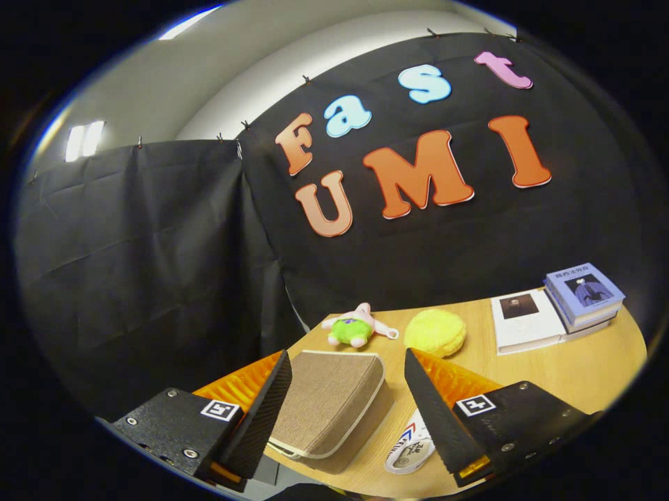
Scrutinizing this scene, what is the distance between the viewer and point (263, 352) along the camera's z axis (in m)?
1.069

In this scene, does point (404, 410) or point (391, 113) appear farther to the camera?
point (391, 113)

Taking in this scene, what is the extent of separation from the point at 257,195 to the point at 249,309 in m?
0.801

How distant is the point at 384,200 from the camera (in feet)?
2.937

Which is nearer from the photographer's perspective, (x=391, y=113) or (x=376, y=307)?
(x=391, y=113)

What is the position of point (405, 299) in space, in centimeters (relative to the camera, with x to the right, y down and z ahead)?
(30.5, 24.3, 93.4)

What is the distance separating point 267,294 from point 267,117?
4.210 feet

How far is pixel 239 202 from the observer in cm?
128.3

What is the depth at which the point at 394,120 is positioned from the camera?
77.3cm

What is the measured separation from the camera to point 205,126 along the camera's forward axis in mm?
1932

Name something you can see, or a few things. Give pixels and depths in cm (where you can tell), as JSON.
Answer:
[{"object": "closed storage box", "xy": [326, 407], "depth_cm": 25.4}, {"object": "plush toy", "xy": [354, 327], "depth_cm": 64.8}, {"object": "shoe", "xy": [411, 449]}, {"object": "tabletop", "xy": [584, 376]}]

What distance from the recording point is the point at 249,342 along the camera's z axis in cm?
103.2

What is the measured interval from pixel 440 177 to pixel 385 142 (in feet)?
0.919

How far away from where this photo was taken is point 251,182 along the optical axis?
1.394 meters

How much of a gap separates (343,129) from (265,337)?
125.4cm

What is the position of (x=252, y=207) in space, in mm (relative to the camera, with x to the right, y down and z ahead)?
(-504, -304, 1326)

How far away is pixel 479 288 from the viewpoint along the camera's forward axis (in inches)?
28.91

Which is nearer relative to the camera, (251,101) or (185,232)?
(185,232)
